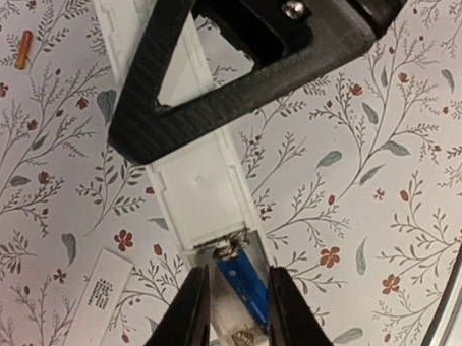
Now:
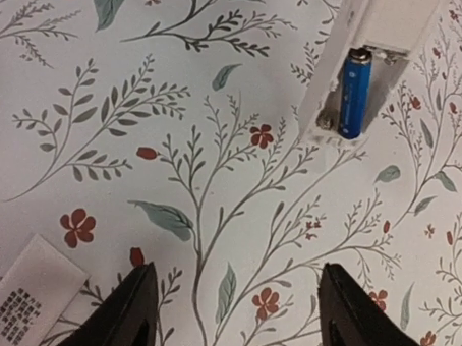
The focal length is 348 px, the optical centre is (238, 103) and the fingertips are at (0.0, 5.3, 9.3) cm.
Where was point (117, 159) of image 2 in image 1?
[136, 198]
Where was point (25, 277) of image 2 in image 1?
[102, 272]
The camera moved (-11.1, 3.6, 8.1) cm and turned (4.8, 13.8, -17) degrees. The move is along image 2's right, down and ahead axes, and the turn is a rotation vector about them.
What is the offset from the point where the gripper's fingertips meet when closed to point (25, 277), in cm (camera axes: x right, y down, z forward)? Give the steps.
Same point in image 1: (102, 272)
Lens distortion: too large to triangulate
Estimated depth ≈ 11.6 cm
Right of the camera ≈ -9.0 cm
Down from the camera ≈ 7.4 cm
Offset = (right, down, depth) - fingertips = (-9.0, 7.4, 11.6) - (0.0, 5.3, 9.3) = (-9.0, 2.1, 2.3) cm
Between the fingers? no
